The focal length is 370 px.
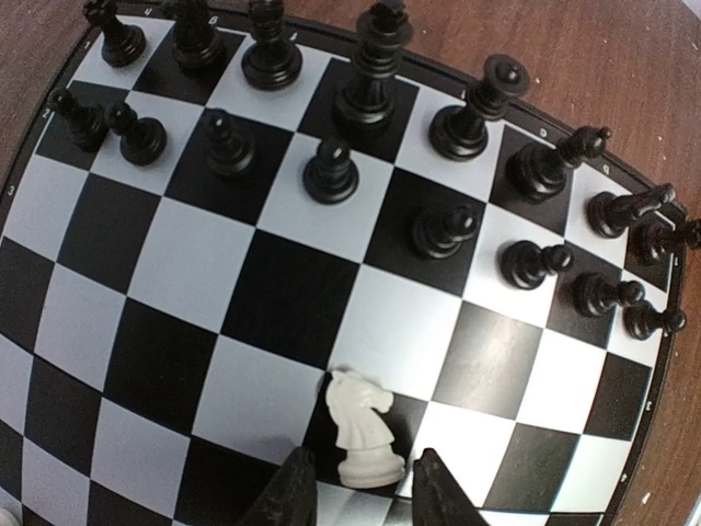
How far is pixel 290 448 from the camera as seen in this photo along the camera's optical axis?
0.315 ft

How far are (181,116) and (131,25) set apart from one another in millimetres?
48

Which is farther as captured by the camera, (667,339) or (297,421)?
(667,339)

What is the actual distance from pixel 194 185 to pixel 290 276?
4.0cm

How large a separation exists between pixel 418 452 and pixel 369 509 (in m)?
0.024

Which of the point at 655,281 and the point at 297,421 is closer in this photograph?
the point at 297,421

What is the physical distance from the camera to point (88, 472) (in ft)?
0.284

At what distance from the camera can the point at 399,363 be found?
10.2 cm

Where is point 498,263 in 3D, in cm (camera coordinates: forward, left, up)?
(10.9, -4.3, 0.3)

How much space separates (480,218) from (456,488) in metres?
0.077

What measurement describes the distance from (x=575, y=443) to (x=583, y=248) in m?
0.070

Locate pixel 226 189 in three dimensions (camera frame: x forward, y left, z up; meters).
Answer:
(0.101, 0.039, 0.024)

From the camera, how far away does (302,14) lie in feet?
0.420

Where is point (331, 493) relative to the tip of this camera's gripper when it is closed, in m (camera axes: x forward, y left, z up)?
(0.003, 0.010, -0.012)

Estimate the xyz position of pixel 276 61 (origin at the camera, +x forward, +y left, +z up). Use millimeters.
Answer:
(96, 25, 63)

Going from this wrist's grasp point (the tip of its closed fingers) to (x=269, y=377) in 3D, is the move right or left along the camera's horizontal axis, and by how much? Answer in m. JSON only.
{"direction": "left", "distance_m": 0.026}

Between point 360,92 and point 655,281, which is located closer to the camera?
point 360,92

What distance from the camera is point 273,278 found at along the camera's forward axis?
10.0cm

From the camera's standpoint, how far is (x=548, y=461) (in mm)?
105

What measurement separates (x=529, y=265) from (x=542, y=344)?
28mm

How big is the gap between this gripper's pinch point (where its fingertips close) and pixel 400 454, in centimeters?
1.3

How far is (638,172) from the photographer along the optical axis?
0.123 m

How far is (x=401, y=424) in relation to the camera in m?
0.101

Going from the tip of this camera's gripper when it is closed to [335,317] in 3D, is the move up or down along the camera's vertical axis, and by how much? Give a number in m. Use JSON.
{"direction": "up", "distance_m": 0.041}

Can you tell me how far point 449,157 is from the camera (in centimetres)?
10.8
